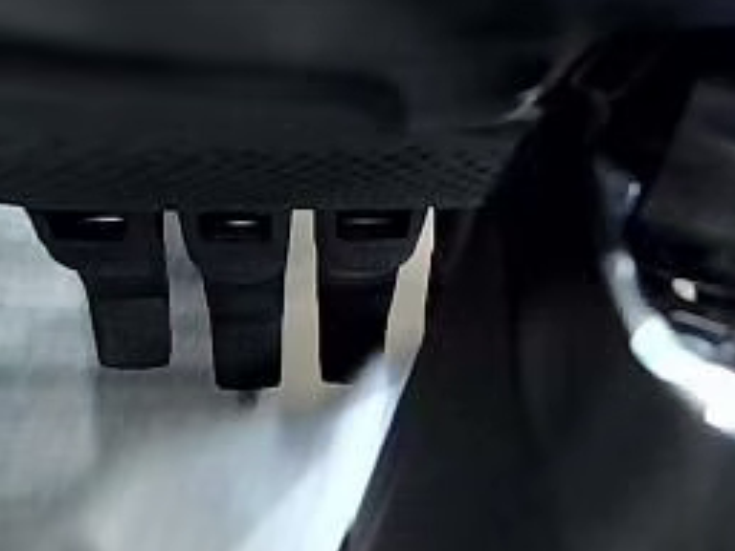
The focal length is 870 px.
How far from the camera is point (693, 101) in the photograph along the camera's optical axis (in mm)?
63

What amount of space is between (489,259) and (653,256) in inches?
0.51

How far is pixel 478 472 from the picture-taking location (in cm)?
7.0

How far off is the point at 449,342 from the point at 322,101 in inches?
0.92

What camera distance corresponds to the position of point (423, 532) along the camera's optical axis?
0.249ft

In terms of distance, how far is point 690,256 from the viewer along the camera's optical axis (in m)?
0.07

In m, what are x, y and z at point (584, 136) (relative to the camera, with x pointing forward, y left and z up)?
(0.069, -0.017, 0.011)

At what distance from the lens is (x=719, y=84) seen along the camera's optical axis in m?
0.06

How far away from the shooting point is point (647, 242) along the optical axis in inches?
2.67

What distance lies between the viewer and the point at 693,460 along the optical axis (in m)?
0.06

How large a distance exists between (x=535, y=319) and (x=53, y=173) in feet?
0.16

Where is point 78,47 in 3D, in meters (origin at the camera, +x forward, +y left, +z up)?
(0.065, 0.022, 0.017)

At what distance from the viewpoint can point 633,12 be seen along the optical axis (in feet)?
0.21

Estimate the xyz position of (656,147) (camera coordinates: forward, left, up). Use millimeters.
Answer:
(66, -22, 10)

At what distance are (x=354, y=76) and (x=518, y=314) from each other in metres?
0.02

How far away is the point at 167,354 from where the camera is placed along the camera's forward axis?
155 mm

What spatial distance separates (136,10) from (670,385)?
0.05 metres

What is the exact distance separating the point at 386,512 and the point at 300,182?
0.03 meters
